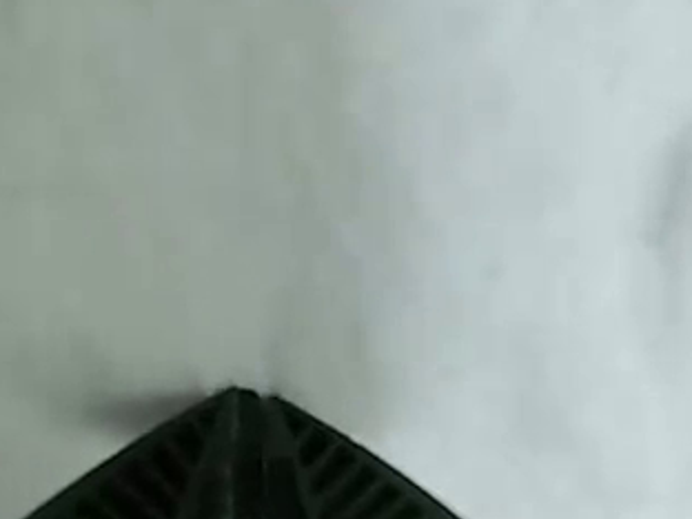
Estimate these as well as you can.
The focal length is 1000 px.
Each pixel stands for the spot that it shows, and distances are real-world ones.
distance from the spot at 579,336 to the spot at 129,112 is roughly 7 centimeters
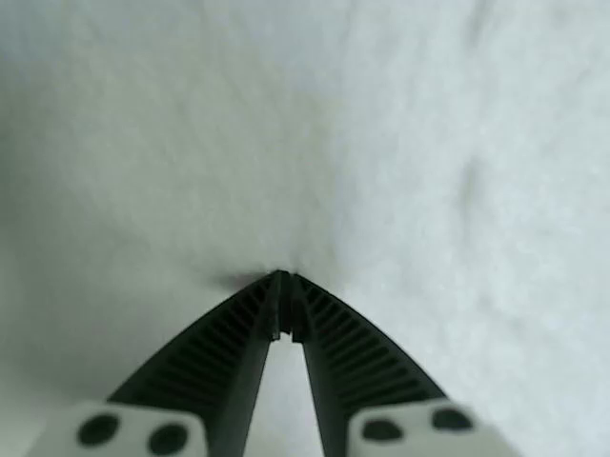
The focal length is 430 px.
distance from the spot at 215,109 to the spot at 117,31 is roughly 3 centimeters
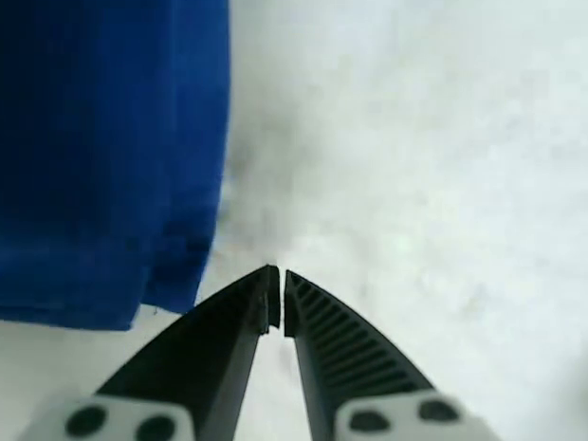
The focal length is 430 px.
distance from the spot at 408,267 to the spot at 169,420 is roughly 8 centimeters
